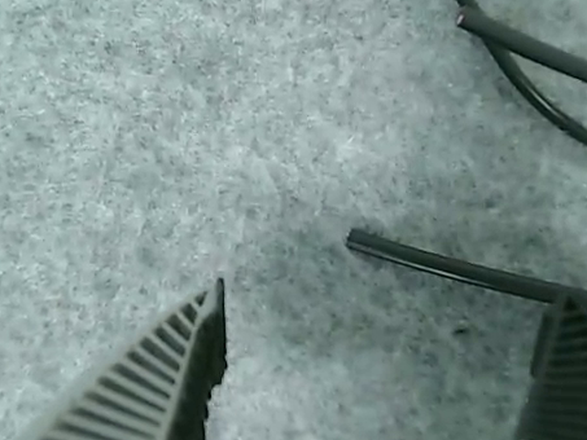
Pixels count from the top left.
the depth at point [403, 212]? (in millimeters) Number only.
165
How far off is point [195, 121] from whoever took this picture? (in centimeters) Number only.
16.8
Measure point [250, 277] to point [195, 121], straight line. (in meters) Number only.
0.048
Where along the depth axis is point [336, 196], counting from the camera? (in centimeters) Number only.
16.6
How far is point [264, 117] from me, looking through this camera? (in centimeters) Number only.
16.8
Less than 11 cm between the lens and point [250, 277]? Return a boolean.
False
